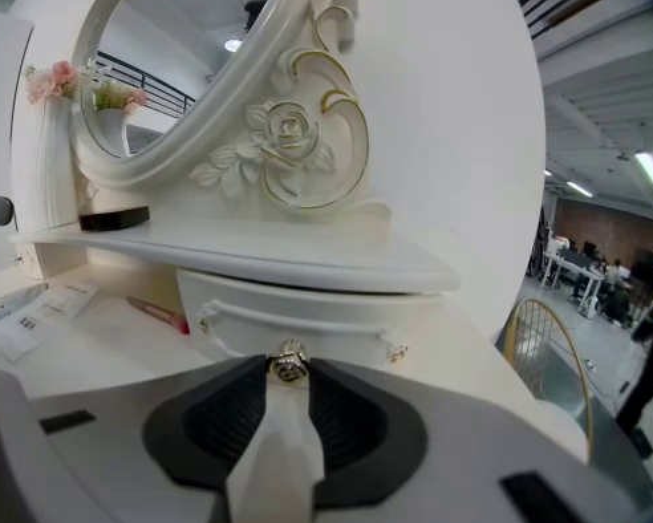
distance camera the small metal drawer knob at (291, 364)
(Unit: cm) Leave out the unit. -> 10.4
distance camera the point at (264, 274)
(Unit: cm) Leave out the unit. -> 10.1
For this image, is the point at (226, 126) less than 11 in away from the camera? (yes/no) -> Yes
